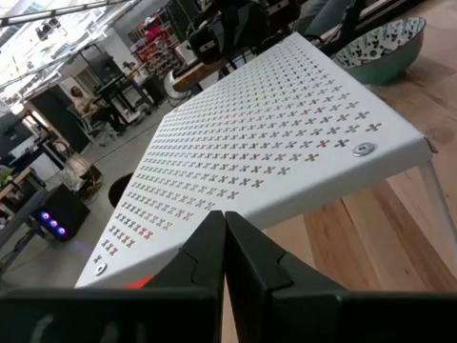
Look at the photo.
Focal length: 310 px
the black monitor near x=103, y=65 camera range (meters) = 5.033
